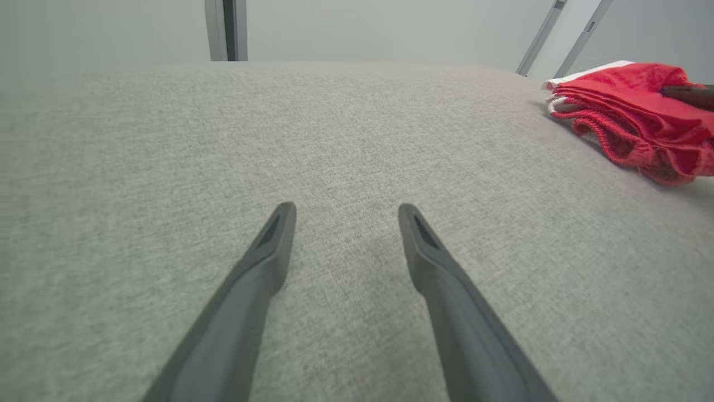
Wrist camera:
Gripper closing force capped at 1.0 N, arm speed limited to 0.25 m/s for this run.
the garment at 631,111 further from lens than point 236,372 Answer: Yes
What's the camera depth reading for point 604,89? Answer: Estimated at 9.7 in.
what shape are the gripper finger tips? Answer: They're narrow with rounded ends.
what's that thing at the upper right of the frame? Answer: It's a folded stack of red fabric with some white at the edge.
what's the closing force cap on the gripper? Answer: The closing force is capped at 1.0 N.
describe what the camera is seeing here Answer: Two grey gripper fingers reach over a mostly bare, speckled grey surface, with folded red cloth off to one side, a dark object touching it, and pale panels behind.
